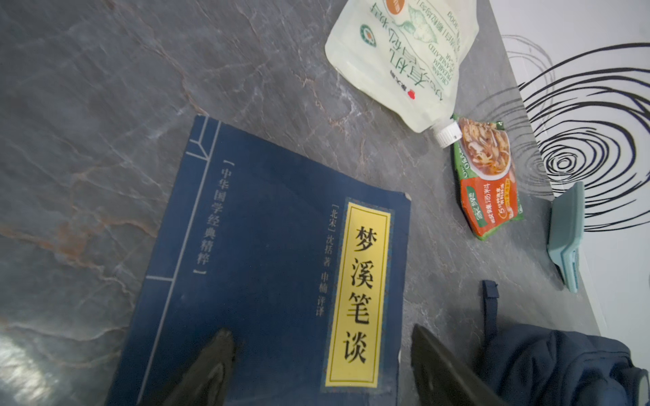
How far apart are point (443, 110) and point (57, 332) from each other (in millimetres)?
264

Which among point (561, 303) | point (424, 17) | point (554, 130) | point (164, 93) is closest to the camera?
point (164, 93)

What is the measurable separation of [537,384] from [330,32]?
29.0cm

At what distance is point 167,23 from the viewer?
109 millimetres

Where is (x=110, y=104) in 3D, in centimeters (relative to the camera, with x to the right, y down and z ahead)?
(-8.8, -4.0, 9.4)

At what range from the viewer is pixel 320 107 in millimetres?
152

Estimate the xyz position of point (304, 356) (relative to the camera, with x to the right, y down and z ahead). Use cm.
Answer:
(-0.9, 7.1, 11.6)

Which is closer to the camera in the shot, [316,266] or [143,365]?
[143,365]

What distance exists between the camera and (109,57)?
0.095 m

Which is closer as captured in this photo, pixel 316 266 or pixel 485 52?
pixel 316 266

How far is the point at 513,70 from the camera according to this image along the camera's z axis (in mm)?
412

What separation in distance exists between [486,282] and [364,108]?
21.4cm

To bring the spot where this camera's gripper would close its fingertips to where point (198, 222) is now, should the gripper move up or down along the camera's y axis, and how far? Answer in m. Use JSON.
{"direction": "up", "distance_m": 0.044}

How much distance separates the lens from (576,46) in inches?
14.10

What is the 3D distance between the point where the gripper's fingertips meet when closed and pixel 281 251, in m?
0.043

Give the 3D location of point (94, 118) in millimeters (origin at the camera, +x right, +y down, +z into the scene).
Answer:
(-91, -33, 90)

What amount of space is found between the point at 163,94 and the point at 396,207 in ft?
0.491

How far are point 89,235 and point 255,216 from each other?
0.202 feet

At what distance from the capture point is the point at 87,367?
0.081m

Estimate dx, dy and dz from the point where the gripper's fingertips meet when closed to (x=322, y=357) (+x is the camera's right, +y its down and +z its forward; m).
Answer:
(0.001, 0.024, 0.026)

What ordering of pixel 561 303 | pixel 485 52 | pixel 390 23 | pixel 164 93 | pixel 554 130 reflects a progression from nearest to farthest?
pixel 164 93 < pixel 390 23 < pixel 485 52 < pixel 561 303 < pixel 554 130

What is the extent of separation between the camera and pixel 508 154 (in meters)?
0.280

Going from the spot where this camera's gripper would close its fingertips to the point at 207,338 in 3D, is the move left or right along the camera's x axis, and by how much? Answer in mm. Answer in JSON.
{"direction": "left", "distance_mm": 49}

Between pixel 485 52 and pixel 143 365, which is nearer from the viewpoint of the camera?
pixel 143 365

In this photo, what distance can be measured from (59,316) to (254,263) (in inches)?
2.67

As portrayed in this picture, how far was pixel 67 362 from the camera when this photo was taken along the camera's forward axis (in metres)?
0.079

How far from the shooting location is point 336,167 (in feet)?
0.502
